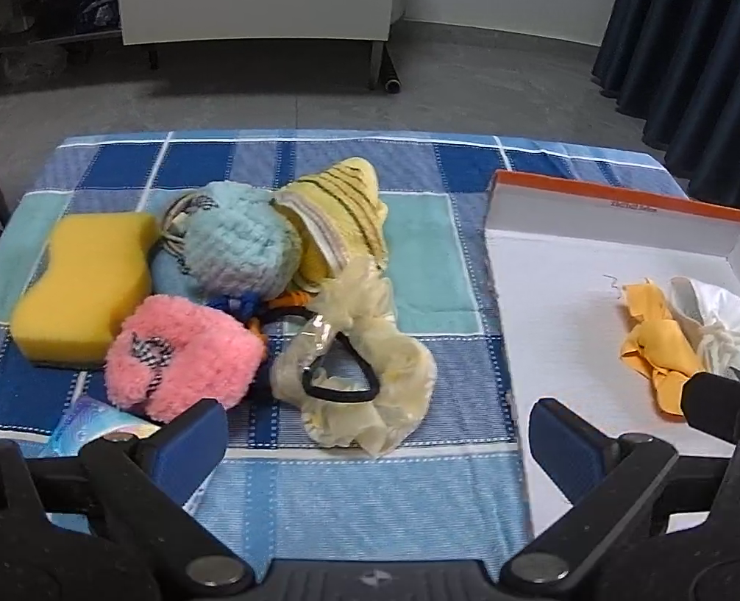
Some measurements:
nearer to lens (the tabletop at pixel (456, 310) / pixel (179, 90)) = The tabletop at pixel (456, 310).
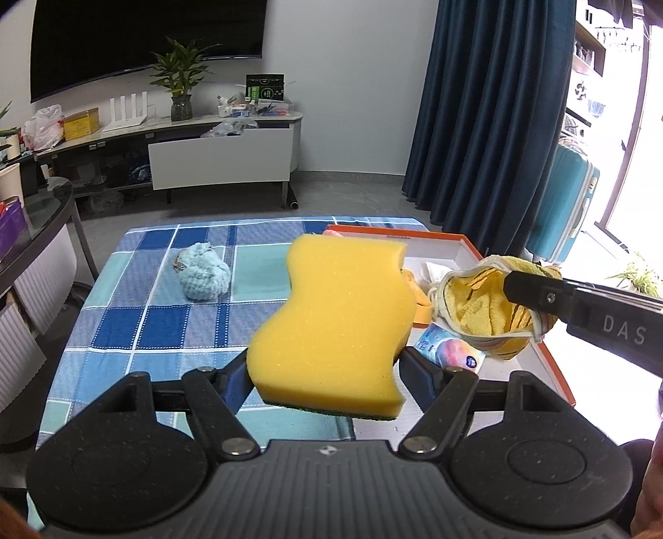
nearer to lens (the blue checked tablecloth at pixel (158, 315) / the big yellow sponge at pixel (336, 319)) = The big yellow sponge.
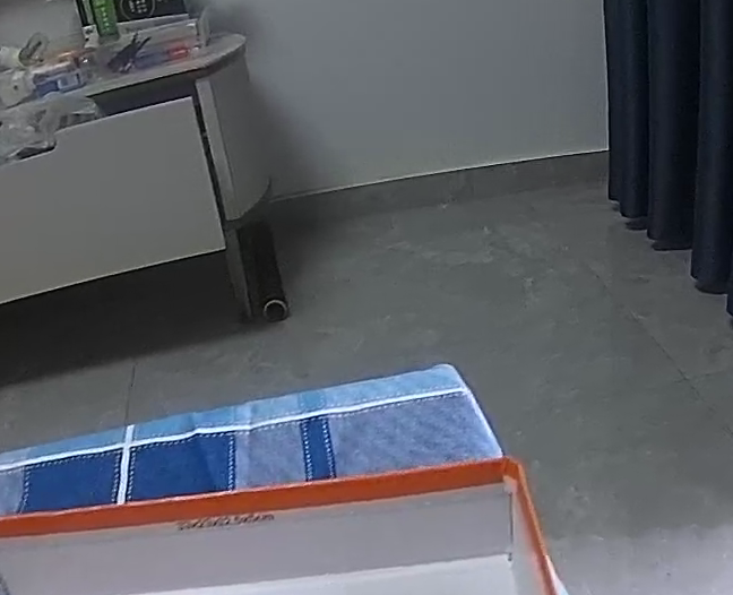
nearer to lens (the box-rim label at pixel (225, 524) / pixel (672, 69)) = The box-rim label at pixel (225, 524).
